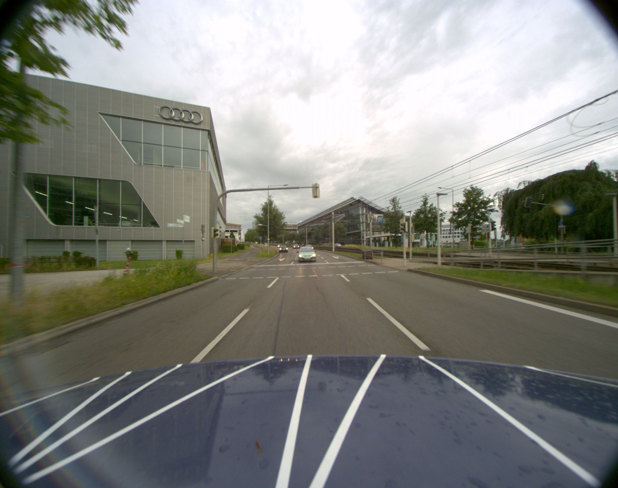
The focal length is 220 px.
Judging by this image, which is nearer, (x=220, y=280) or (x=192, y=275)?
(x=192, y=275)

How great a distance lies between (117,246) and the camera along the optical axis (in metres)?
30.0

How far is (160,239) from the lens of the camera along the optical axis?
3137cm

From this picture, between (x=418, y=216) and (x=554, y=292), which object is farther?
(x=418, y=216)

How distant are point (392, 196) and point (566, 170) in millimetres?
30699

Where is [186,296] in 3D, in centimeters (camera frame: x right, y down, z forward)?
(-454, 183, 797)

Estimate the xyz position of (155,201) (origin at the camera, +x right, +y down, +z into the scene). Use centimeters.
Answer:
(-2237, -648, 3128)

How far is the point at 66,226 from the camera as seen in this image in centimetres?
2808

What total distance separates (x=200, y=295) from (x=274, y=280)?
3661 millimetres

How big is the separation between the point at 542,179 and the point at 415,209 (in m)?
19.1

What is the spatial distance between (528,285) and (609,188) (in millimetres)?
31507

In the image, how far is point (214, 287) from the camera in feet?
31.0

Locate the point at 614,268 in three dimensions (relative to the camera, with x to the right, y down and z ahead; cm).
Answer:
(1626, 119, 1161)

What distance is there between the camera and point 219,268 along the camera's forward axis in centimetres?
1614

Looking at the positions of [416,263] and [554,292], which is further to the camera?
[416,263]

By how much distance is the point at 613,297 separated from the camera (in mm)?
5069

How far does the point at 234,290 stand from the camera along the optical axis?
8755mm

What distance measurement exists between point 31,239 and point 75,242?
437cm

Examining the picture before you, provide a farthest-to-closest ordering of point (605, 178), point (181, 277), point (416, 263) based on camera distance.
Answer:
point (605, 178)
point (416, 263)
point (181, 277)

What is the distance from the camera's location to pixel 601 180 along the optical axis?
2408cm

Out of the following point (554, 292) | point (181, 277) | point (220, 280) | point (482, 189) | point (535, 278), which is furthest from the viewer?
point (482, 189)

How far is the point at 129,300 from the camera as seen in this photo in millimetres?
6244

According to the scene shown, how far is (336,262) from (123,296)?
15.6 metres
